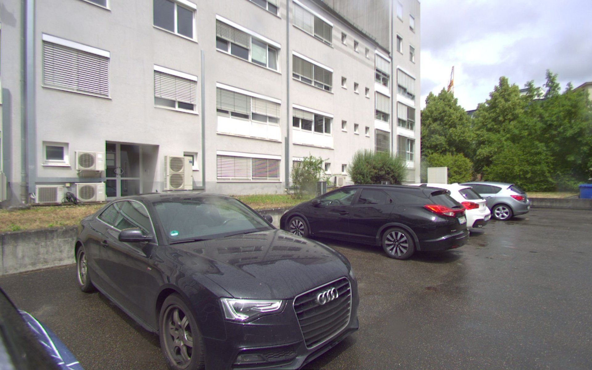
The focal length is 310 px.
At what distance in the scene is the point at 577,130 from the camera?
20.1 metres

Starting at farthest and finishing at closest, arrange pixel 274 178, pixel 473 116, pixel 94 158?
1. pixel 473 116
2. pixel 274 178
3. pixel 94 158

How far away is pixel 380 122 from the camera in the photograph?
86.8 ft

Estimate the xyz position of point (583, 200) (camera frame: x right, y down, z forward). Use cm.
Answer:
(1357, 76, 1429)

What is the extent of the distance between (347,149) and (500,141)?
41.8 feet

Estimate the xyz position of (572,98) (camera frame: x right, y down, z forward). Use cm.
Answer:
(2118, -624, 2321)

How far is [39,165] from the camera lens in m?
9.46

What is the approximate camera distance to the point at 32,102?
9.25 metres

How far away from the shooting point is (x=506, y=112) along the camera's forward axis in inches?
1436

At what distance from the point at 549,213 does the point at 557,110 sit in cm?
1095

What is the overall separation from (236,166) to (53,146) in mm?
7154

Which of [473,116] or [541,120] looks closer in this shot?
[541,120]

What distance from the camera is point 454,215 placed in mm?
5632

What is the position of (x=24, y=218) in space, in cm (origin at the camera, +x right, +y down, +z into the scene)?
(-591, 74, 682)

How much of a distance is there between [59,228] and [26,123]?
5832 mm

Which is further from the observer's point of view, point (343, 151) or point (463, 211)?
point (343, 151)

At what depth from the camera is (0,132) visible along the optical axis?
8.80 m

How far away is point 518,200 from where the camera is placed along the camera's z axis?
457 inches

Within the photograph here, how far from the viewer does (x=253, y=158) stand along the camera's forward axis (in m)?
15.9

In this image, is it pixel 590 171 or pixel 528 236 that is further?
pixel 590 171

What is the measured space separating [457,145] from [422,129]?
4779mm

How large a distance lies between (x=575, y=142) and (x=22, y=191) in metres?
31.0

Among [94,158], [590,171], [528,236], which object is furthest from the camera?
[590,171]
